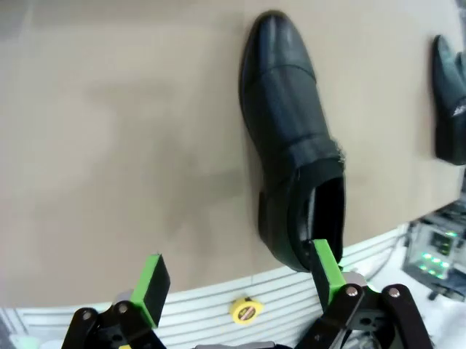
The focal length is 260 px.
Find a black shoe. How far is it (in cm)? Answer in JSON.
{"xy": [301, 205], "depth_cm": 21.2}
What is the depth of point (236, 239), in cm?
29.8
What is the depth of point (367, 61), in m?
0.32
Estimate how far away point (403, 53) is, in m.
0.35
